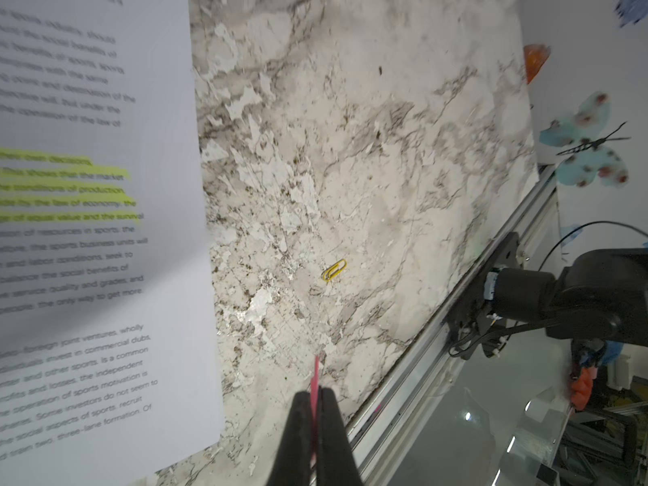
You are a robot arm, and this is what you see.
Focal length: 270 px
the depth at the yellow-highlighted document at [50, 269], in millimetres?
Approx. 122 millimetres
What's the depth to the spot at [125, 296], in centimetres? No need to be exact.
Approx. 14 centimetres
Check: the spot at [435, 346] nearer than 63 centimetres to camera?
Yes
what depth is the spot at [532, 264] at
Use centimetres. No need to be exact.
Approx. 51 centimetres
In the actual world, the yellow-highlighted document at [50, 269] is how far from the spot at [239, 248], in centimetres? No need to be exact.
Approx. 10 centimetres
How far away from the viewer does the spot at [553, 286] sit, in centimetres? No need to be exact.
Approx. 34 centimetres
